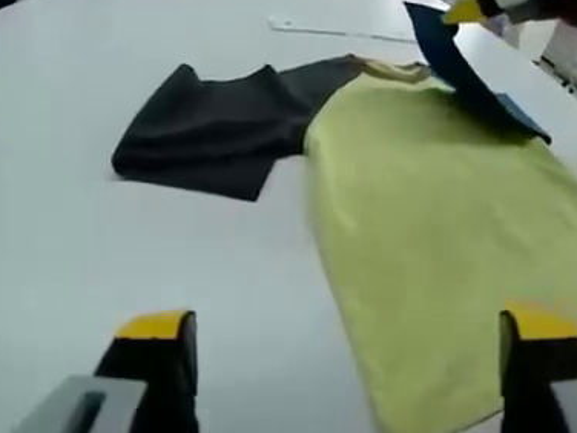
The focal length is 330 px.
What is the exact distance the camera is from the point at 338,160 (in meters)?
0.272

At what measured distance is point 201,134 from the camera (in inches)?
10.42

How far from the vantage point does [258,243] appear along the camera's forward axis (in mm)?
216

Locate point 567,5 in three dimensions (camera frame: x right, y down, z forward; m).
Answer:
(0.240, -0.184, 0.157)

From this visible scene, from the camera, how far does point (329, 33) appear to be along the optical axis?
19.34 inches

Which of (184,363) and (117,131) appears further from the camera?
(117,131)

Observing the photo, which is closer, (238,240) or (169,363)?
(169,363)

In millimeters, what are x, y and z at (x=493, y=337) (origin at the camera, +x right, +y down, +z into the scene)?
(133, 87, 175)

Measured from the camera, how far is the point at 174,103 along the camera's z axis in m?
0.280

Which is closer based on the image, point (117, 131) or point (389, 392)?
point (389, 392)

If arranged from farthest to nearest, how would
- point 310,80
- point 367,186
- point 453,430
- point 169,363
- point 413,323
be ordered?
1. point 310,80
2. point 367,186
3. point 413,323
4. point 453,430
5. point 169,363

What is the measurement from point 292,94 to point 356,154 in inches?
4.23

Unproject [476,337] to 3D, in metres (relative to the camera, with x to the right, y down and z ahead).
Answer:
(0.118, 0.083, 0.176)

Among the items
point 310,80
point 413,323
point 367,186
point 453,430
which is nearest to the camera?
point 453,430

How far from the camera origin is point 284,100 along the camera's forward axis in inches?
12.77

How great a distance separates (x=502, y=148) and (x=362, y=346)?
30.0 centimetres

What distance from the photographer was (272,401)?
151 mm

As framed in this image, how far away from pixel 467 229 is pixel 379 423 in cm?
16.9

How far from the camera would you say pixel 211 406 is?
14.6 cm

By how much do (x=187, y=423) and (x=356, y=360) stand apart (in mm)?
115

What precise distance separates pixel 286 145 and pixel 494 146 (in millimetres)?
248

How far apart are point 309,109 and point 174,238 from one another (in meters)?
0.192

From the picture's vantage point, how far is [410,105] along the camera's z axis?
0.349m
